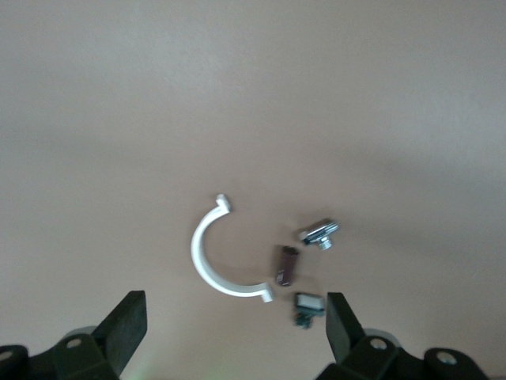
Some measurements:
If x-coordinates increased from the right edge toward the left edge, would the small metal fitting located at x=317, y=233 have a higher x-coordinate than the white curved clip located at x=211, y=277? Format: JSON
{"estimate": "no"}
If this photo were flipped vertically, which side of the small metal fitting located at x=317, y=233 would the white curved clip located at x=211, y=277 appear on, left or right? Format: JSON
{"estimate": "left"}
